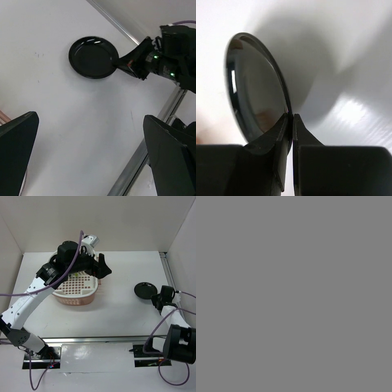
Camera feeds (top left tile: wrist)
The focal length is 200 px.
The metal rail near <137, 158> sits 0.567 meters from the camera.
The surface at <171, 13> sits 0.622 meters from the camera.
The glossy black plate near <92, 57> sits 0.609 meters from the camera.
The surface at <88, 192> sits 0.492 meters from the camera.
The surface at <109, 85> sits 0.614 meters from the camera.
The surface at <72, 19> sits 0.650 meters from the camera.
